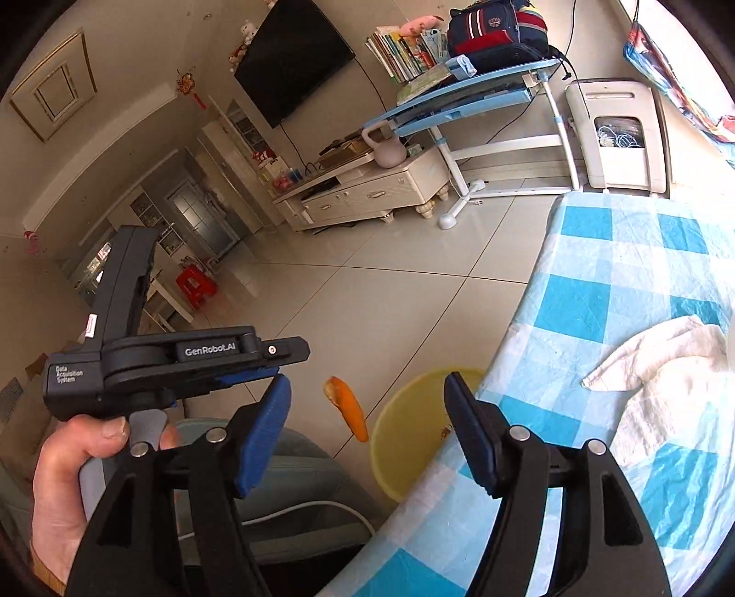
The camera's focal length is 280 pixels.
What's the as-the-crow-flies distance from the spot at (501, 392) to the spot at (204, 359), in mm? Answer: 170
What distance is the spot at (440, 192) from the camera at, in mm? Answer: 1404
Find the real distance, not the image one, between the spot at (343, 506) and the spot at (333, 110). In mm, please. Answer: 2076
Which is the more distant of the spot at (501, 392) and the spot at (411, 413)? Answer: spot at (411, 413)
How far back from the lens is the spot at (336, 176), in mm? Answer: 1659
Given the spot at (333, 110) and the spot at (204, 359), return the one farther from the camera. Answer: spot at (333, 110)
